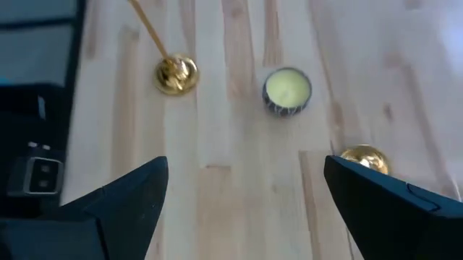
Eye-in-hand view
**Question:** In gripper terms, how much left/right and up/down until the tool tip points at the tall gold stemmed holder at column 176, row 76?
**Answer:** left: 8.9 cm, up: 0.6 cm

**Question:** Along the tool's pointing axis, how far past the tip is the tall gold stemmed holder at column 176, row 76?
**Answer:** 24.8 cm

